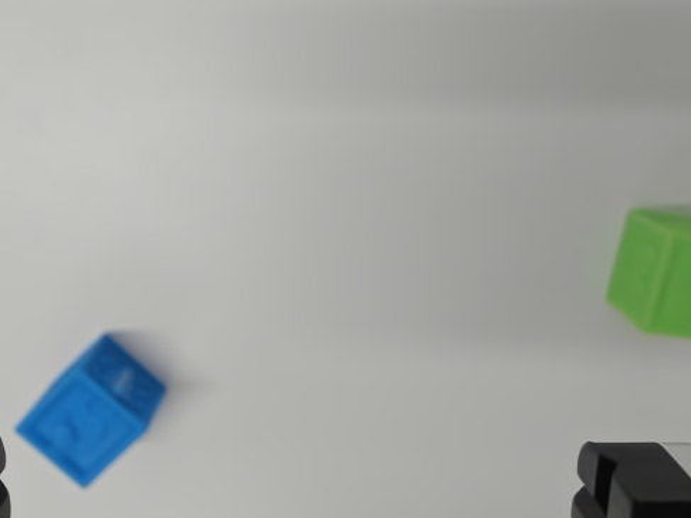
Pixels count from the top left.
Can I get the width of the blue cube at (x=91, y=409), in centimetres? A rough figure will do.
=> ~8 cm
I want to know how far the green cube at (x=681, y=274) is from the camera. Use centimetres. A rough figure will do.
=> ~37 cm
